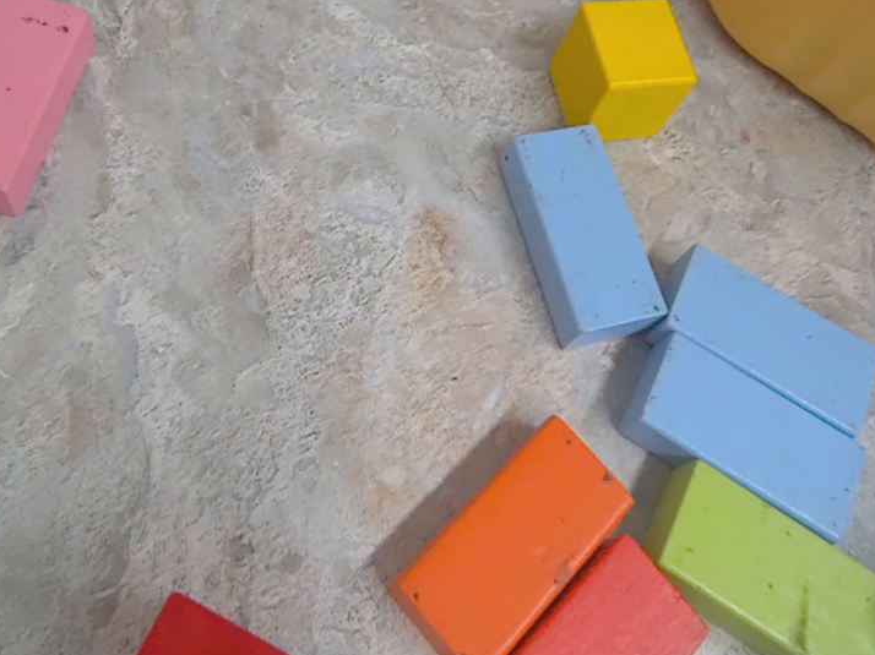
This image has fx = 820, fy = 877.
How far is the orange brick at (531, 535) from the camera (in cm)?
19.3
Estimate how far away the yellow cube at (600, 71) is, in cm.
23.6
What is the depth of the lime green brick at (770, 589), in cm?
20.2
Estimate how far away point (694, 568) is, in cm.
19.9
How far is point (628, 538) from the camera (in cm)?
20.0
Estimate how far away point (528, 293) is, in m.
0.236
